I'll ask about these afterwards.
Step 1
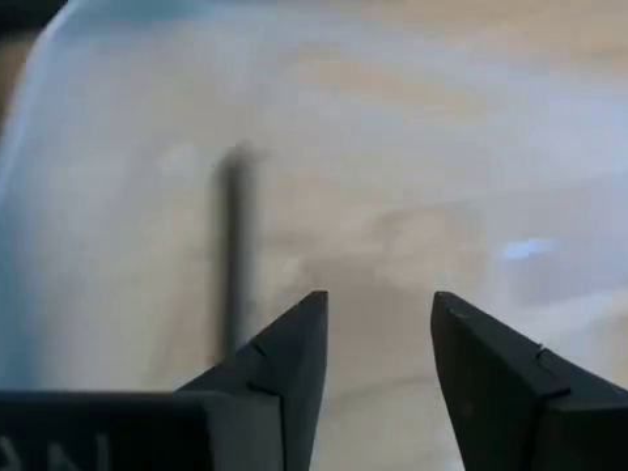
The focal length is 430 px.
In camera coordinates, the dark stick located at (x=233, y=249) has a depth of 16.4 centimetres.
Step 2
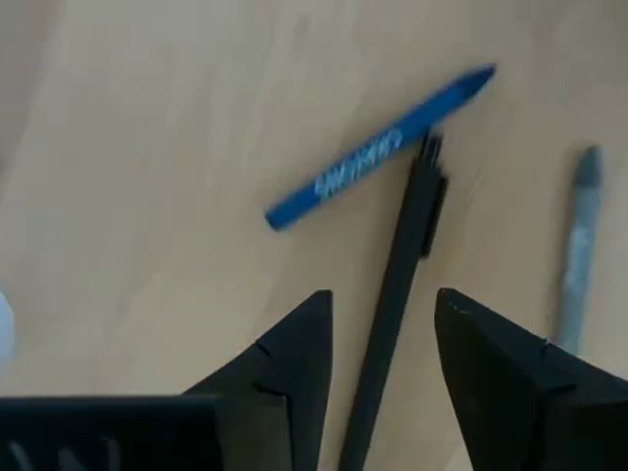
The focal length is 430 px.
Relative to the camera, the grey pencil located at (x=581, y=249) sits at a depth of 14.4 centimetres.
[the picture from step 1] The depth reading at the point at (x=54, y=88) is 17.2 centimetres.
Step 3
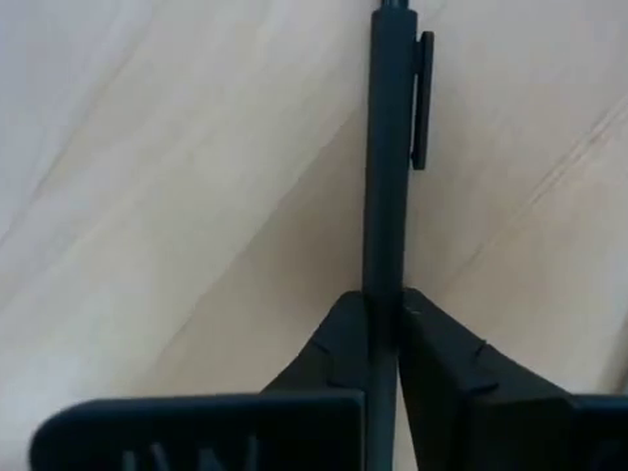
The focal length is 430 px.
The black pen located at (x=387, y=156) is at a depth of 9.6 centimetres.
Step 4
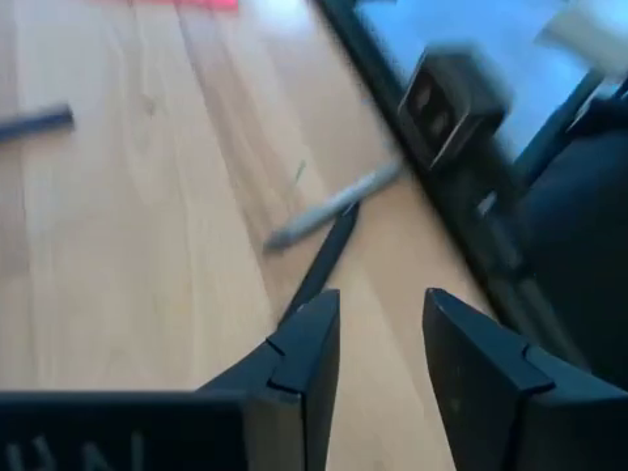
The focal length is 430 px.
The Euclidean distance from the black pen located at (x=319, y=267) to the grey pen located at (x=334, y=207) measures 3.6 centimetres.
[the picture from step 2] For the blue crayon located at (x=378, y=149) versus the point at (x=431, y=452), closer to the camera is the blue crayon located at (x=378, y=149).
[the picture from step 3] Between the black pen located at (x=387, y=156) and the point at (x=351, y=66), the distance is 2.3 centimetres.
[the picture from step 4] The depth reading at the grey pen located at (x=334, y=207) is 22.2 centimetres.
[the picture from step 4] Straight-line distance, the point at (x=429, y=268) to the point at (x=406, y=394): 6.3 centimetres.
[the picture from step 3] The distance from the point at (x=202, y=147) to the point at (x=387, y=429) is 8.5 centimetres.
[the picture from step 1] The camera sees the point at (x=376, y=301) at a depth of 16.0 centimetres.
